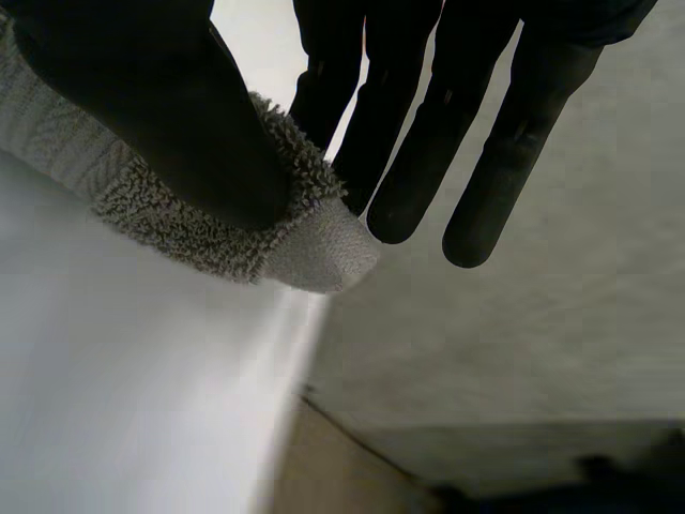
(1) Which has the lower depth value, pixel 661,226 or pixel 373,389?
Solution: Pixel 661,226
(2) What is the direct line distance between pixel 640,293 and pixel 511,315 in cm?
Solution: 22.1 centimetres
(3) Calculate the distance from pixel 661,226 to pixel 607,130. [cm]
Solution: 19.9 centimetres
